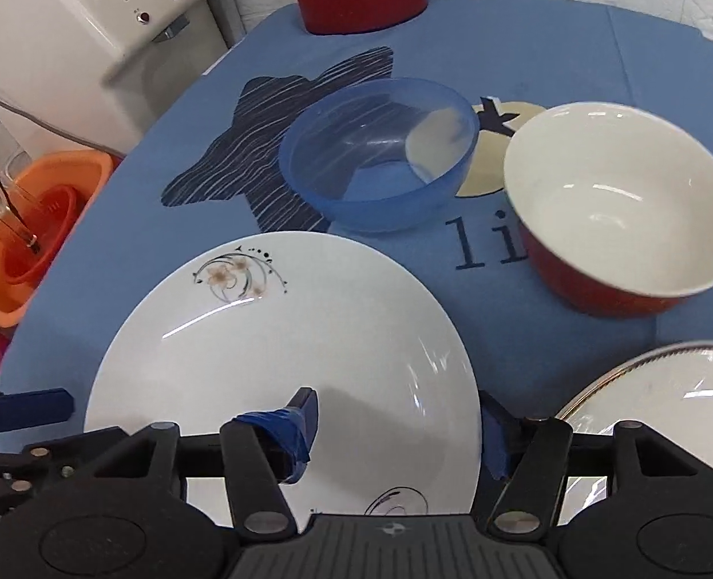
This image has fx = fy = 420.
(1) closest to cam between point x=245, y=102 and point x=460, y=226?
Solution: The nearer one is point x=460, y=226.
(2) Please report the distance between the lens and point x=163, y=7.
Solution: It's about 0.370 meters away.
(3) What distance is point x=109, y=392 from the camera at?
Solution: Close to 0.164 meters.
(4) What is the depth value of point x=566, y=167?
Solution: 0.181 meters or so.
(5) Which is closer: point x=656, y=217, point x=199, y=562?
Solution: Point x=199, y=562, it seems.
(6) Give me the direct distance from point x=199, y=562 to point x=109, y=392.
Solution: The distance is about 0.147 meters.
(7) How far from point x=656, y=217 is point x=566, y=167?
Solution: 0.053 meters
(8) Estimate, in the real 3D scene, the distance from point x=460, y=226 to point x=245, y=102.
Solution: I get 0.233 meters.
